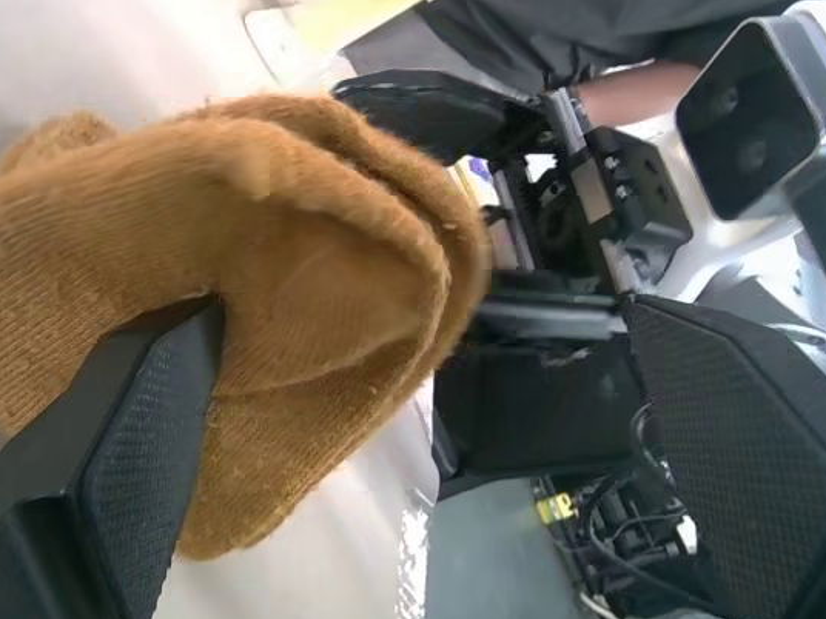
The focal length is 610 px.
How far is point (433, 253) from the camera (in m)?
0.10
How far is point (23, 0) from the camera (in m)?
0.16
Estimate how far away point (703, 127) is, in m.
0.17
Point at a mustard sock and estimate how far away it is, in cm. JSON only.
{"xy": [230, 285], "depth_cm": 10.5}
